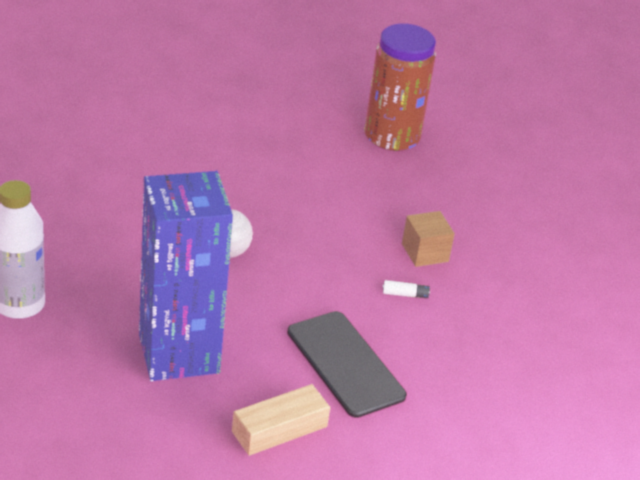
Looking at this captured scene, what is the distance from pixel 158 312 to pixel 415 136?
52.3 centimetres

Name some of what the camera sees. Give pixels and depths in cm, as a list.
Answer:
- jar (400, 86): 169.1 cm
- cube (427, 238): 156.5 cm

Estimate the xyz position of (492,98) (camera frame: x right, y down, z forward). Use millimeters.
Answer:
(229, -188, 1875)

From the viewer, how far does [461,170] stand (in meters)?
1.741

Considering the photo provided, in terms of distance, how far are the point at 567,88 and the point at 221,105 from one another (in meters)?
0.477

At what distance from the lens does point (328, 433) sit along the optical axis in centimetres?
137.8

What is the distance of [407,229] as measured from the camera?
5.231 feet

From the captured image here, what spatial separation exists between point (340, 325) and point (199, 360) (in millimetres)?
166

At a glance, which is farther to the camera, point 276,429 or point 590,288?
point 590,288

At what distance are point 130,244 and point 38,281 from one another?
15.1cm

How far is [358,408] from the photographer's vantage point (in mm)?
1397

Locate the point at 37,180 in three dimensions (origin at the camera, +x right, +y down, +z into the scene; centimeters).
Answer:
(-32.8, -6.9, 163.8)

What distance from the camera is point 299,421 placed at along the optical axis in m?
1.354

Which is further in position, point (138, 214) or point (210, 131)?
point (210, 131)

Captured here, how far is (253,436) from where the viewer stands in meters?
1.329

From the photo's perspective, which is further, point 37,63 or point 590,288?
point 37,63

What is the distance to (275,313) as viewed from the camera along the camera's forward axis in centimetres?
150.4

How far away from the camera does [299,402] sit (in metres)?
1.365
